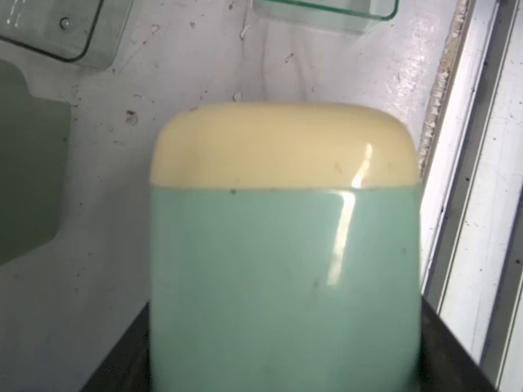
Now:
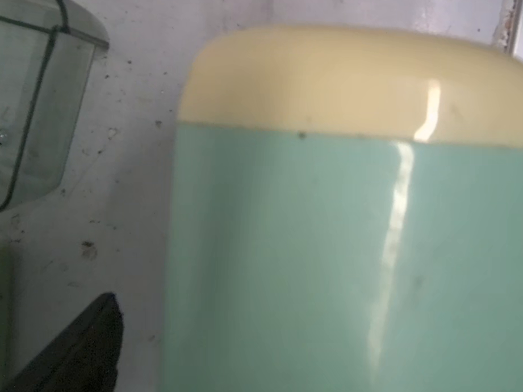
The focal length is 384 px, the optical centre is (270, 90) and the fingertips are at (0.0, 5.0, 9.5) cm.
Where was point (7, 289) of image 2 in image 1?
[68, 136]
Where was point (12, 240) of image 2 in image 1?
[71, 104]
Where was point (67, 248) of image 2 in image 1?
[114, 114]
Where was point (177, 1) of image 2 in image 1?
out of view
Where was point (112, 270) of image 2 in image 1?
[148, 134]
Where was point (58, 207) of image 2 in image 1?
[109, 83]
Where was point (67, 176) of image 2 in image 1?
[117, 59]
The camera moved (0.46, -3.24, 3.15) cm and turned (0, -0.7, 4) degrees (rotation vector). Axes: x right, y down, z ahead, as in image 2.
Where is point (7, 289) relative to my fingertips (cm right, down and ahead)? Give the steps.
In image 1: (68, 136)
Lens distortion: small
With the camera's turn undone = (68, 136) rotated by (0, 0.7, -4) degrees = (78, 149)
Shift in y = 149 - 289 = -140 px
Pixels from centre = 149 - 90 = 59 px
Depth = (focal length * move down - pixels from centre * move ahead) / shift = (384 * (-3.24) - 59 * 3.15) / (-140) = (-1244.16 - 185.85) / (-140) = -1430.01 / (-140) = 10.2 cm
Right of the camera ~ -7.1 cm
Down from the camera ~ 5.0 cm
Offset = (right, down, depth) - fingertips = (-7.1, 5.0, 10.2) - (0.0, 5.0, 9.5) = (-7.1, 0.0, 0.7) cm
Between the fingers? no
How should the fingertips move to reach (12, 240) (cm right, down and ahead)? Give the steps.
In image 1: (71, 104)
Lens distortion: small
With the camera's turn undone = (71, 104) rotated by (0, 0.7, -4) degrees = (78, 118)
Shift in y = 118 - 240 = -122 px
Pixels from centre = 118 - 90 = 28 px
Depth = (focal length * move down - pixels from centre * move ahead) / shift = (384 * (-3.24) - 28 * 3.15) / (-122) = (-1244.16 - 88.2) / (-122) = -1332.36 / (-122) = 10.9 cm
Right of the camera ~ -7.4 cm
Down from the camera ~ 4.0 cm
Offset = (right, down, depth) - fingertips = (-7.4, 4.0, 10.9) - (0.0, 5.0, 9.5) = (-7.4, -1.0, 1.4) cm
Between the fingers? no
